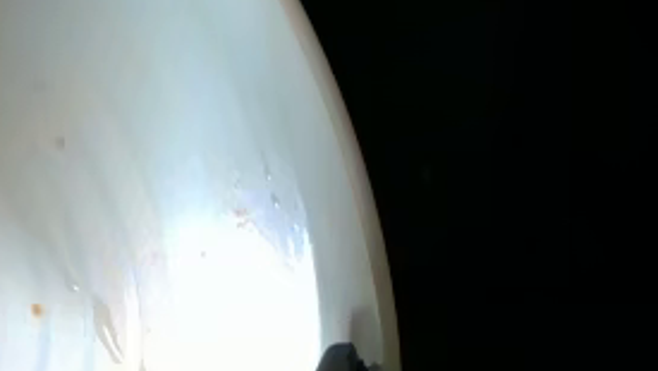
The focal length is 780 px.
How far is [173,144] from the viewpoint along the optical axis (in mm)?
100

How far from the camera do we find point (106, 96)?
10.2 cm

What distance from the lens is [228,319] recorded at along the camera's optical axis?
0.340 feet

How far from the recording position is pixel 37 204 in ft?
0.36

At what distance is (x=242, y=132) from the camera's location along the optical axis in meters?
0.10

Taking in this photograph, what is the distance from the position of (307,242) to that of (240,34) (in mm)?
27

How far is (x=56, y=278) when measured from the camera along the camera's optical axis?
111 mm

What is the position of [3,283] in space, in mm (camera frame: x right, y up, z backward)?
(-46, -14, -114)

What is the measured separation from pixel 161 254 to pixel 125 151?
0.57 inches

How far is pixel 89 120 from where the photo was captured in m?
0.10

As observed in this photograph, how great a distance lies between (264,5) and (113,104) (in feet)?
0.09

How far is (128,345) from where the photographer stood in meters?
0.11

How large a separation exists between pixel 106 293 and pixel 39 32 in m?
0.04

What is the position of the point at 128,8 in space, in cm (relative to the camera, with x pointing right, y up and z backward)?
(-2.5, 2.2, -9.8)

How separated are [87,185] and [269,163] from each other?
27 mm

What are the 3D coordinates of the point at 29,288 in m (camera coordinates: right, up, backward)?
(-0.042, -0.014, -0.113)

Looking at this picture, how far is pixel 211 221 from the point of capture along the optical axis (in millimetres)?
101
